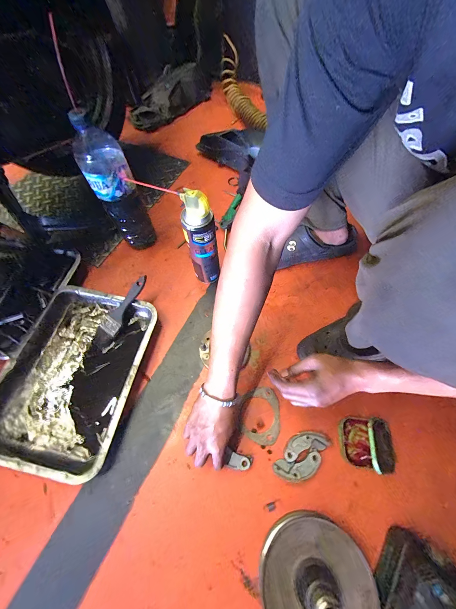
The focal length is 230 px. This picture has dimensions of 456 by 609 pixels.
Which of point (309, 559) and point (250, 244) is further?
point (309, 559)

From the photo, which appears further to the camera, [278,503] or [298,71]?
[278,503]

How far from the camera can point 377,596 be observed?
0.33 m

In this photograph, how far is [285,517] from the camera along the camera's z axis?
0.40 metres

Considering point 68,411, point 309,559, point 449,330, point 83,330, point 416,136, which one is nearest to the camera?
point 449,330

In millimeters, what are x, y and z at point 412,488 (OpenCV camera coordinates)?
(322, 320, 409)

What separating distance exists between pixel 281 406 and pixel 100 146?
637 mm

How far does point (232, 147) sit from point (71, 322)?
0.69m

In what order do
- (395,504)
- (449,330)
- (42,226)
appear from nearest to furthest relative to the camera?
(449,330) < (395,504) < (42,226)

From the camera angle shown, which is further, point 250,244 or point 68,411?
point 68,411

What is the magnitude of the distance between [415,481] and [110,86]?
4.190 ft

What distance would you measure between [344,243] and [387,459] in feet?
1.53

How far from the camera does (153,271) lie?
0.62 metres

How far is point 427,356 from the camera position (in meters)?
0.15

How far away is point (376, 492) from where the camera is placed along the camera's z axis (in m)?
0.41

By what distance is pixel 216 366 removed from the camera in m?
0.37

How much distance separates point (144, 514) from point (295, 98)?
2.008 ft

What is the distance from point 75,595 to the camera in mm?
356

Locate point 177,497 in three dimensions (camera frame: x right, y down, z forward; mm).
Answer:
(-89, 342, 417)

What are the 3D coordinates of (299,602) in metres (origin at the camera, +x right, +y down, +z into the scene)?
(0.102, 0.424, 0.334)

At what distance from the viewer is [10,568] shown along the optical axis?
370 millimetres

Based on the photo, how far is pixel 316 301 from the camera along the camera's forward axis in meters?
0.58

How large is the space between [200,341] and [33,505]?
407 mm
